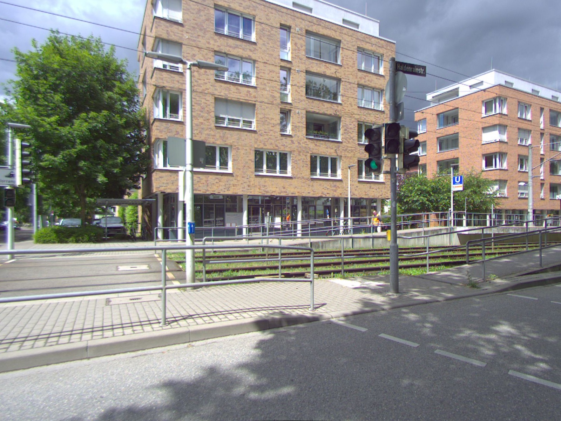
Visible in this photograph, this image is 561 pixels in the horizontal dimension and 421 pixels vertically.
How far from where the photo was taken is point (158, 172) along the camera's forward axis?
65.1ft

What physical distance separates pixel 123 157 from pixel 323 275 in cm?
1703

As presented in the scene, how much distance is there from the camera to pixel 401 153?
6124 mm

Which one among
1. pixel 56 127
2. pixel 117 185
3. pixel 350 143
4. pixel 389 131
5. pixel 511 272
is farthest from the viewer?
pixel 350 143

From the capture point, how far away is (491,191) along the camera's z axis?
31770 millimetres

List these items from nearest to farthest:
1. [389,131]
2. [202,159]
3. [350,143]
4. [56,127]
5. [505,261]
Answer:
[389,131] < [202,159] < [505,261] < [56,127] < [350,143]

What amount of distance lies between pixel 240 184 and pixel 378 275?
49.4 ft

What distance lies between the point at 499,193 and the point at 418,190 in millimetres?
8844

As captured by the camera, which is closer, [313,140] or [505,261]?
[505,261]

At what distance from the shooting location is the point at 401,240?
18772mm

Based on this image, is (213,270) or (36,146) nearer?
(213,270)

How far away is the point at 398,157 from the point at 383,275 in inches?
116

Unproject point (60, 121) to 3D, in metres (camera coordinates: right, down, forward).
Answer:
(-11.43, -4.44, 18.45)

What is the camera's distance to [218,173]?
70.2 ft

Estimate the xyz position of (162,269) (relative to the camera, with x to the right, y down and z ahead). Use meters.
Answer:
(-2.85, 1.39, 8.50)

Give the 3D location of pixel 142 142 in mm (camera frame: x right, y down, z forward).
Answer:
(-9096, -4325, 23284)

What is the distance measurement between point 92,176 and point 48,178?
225 centimetres

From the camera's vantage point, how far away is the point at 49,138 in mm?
17622

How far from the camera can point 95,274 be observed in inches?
311

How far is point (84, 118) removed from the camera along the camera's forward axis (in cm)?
1902

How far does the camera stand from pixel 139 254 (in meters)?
12.2

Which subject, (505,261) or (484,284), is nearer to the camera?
(484,284)

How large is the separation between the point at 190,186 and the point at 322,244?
10874 mm
